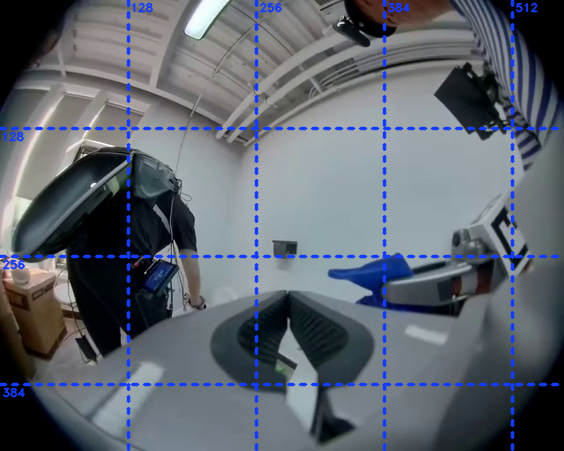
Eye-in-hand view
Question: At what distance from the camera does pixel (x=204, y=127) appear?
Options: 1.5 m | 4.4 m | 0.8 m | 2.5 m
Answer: 1.5 m

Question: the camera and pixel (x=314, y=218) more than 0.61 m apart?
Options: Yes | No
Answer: Yes

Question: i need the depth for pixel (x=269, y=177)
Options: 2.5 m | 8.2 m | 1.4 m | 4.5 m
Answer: 1.4 m

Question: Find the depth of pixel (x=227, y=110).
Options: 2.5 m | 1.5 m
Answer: 1.5 m

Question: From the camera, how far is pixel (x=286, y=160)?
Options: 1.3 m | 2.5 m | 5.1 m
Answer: 1.3 m

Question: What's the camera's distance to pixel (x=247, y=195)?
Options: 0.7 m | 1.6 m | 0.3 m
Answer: 1.6 m

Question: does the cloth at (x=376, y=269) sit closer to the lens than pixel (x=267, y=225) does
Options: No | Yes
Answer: Yes

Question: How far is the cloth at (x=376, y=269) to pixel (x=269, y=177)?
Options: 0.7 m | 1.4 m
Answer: 1.4 m

